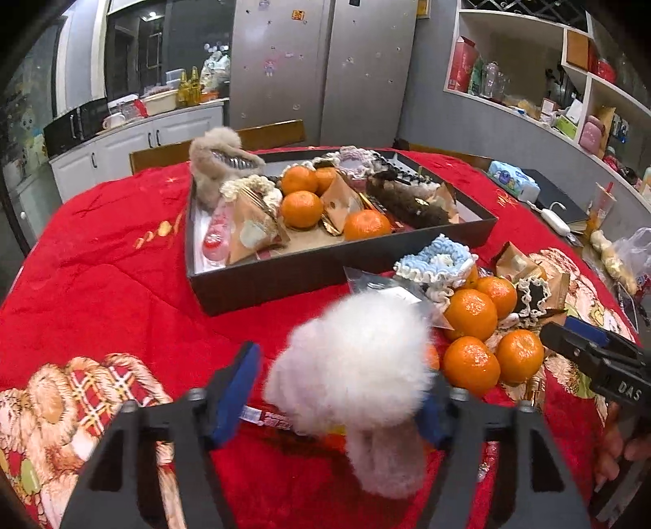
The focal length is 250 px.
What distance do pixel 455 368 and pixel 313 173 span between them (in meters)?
0.221

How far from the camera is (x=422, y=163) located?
455 millimetres

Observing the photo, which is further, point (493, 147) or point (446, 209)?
point (493, 147)

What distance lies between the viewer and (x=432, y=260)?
0.170m

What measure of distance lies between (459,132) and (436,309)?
3.692 feet

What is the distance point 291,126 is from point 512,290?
66.8 cm

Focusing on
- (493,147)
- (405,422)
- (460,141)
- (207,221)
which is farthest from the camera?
(460,141)

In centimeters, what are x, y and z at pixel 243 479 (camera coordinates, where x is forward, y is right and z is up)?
(8.9, -4.1, -10.0)

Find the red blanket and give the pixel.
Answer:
(102,261)

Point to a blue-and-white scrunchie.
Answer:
[435, 263]

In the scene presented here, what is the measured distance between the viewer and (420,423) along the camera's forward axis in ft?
0.248

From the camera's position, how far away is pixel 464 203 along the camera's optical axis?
0.275 m

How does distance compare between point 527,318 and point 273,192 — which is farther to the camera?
point 273,192

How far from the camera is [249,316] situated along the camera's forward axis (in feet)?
0.531

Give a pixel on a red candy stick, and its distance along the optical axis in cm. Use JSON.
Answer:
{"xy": [267, 417], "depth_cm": 10.8}

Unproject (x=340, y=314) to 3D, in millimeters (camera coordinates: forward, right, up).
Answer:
(87, 5, -13)

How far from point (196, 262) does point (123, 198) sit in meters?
0.252

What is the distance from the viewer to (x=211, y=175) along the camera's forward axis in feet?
0.696

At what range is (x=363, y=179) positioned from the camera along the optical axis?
0.926ft

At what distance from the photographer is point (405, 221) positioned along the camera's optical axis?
0.246 m

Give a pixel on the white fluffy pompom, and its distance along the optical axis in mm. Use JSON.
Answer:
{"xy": [358, 362], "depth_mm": 74}

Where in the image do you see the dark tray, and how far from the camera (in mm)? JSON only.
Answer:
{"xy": [326, 269], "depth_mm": 171}
